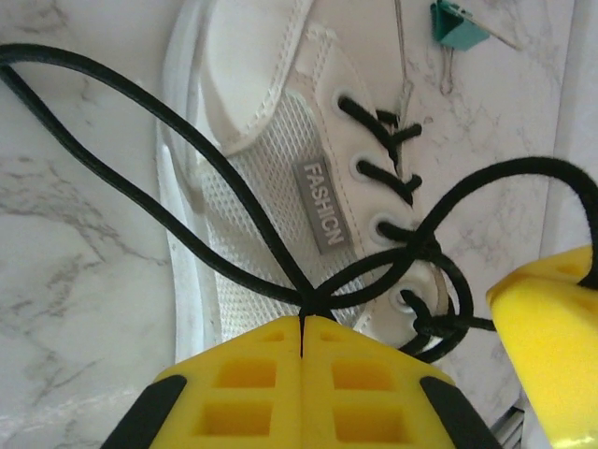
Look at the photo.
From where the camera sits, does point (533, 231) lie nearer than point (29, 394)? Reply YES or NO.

NO.

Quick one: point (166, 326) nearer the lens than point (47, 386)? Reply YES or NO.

NO.

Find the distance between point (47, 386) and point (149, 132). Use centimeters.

About 8.3 centimetres.

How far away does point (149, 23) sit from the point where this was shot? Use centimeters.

11.6 centimetres, roughly.

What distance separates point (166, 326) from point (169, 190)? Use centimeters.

About 4.9 centimetres.

